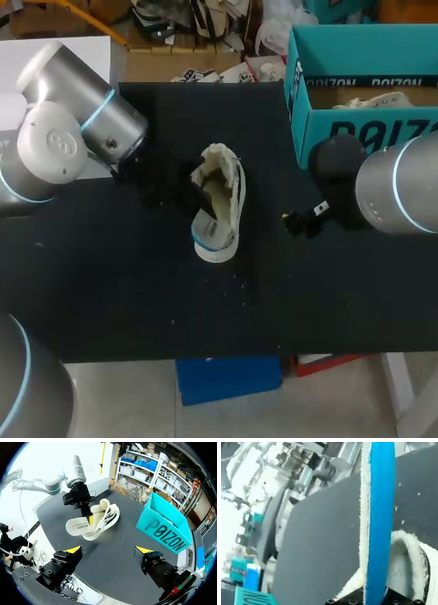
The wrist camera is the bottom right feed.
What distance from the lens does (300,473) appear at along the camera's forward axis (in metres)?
3.325

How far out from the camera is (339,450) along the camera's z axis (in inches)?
72.76

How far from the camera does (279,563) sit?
0.595 meters

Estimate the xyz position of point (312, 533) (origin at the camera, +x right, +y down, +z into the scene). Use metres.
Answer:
(-0.042, 0.023, 0.394)

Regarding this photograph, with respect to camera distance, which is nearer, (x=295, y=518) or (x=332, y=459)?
(x=295, y=518)

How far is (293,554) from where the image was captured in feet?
1.534

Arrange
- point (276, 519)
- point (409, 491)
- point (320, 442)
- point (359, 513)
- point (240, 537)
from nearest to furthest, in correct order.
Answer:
point (409, 491)
point (359, 513)
point (276, 519)
point (320, 442)
point (240, 537)

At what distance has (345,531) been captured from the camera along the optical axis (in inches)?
10.71

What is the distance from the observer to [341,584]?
0.234 m

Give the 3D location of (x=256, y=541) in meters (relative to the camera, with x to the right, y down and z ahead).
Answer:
(-0.992, 0.214, 1.971)

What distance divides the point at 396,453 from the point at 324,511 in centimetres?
138.5

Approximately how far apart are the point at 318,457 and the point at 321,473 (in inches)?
12.75

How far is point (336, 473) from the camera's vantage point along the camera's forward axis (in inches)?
85.15

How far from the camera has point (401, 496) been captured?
0.190m

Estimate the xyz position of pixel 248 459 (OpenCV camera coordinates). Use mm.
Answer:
(-1063, -767, 1690)

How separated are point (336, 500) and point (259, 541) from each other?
1.687 m

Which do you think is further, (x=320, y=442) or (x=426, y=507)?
(x=320, y=442)

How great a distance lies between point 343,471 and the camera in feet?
6.615

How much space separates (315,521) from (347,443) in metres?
1.809

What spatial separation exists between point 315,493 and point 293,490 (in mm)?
902

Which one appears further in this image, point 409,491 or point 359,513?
point 359,513

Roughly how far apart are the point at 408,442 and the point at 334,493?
786 millimetres

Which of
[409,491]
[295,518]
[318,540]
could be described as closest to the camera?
[409,491]
